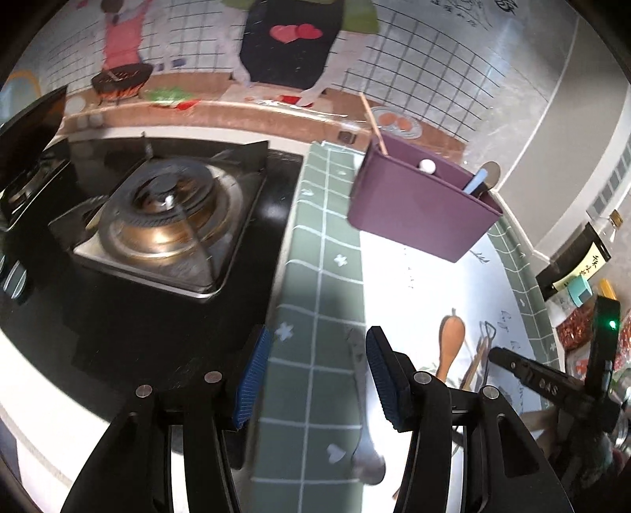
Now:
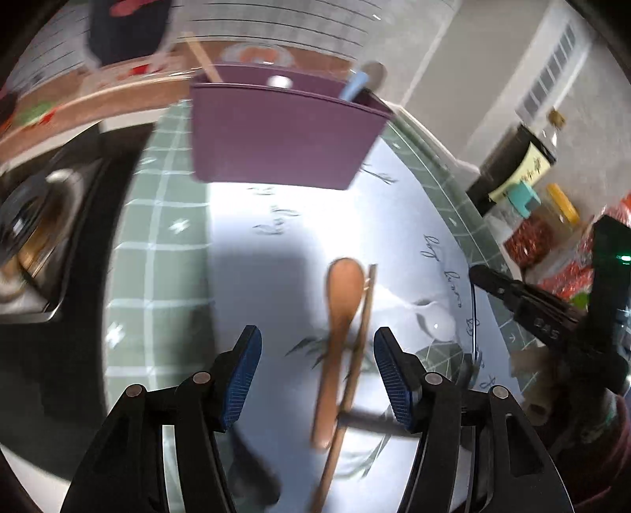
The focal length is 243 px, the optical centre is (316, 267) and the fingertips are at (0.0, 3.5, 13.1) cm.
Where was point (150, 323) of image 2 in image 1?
[315, 330]
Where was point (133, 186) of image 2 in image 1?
[299, 212]
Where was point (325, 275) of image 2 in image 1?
[441, 325]
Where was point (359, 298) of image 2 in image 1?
[459, 347]
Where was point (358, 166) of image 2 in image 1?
[468, 247]
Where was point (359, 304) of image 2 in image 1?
[458, 352]
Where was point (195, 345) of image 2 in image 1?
[347, 355]
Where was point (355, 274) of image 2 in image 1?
[459, 329]
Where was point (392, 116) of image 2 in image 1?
[502, 216]
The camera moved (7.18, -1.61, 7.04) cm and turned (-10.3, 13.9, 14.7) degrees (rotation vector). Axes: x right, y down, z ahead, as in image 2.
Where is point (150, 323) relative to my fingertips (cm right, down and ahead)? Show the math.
Match in image 1: (315, 330)
Lens distortion: too large to triangulate
Estimated depth ≈ 13.3 cm
Right of the camera ≈ -11.2 cm
Down from the camera ≈ 3.8 cm
From the fingertips = (right, down, depth) - fingertips = (-11.2, 3.8, 13.3) - (0.0, 3.5, 13.1) = (-11.2, 0.3, 0.2) cm
Between the fingers? no
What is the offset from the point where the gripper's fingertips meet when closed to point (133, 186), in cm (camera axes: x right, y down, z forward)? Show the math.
Match in image 1: (299, 212)
Lens distortion: too large to triangulate
Estimated depth ≈ 18.0 cm
Right of the camera ≈ -18.1 cm
Down from the camera ≈ -8.0 cm
From the fingertips = (right, down, depth) - fingertips = (-18.1, -8.0, 18.0) - (0.0, 3.5, 13.1) = (-18.1, -11.5, 4.9) cm
Between the fingers? no
